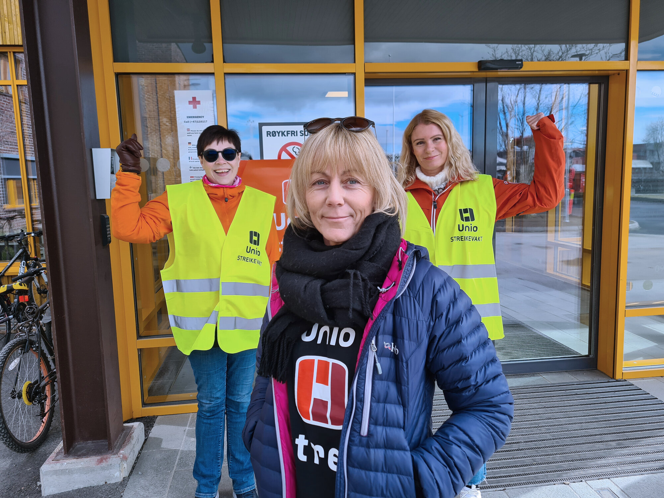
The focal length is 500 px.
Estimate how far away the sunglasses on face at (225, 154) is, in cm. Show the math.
Edge pixels: (200, 154), (238, 152)
True size ≈ 15.5 cm
Apparent size = √((238 - 200)² + (154 - 152)²) = 38 px
Depth = focal length · true size / apparent size = 500 · 15.5 / 38 = 203.9 cm
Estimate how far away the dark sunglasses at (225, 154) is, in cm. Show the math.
Edge pixels: (201, 154), (238, 152)
True size ≈ 15.3 cm
Apparent size = √((238 - 201)² + (154 - 152)²) = 37 px
Depth = focal length · true size / apparent size = 500 · 15.3 / 37 = 206.8 cm
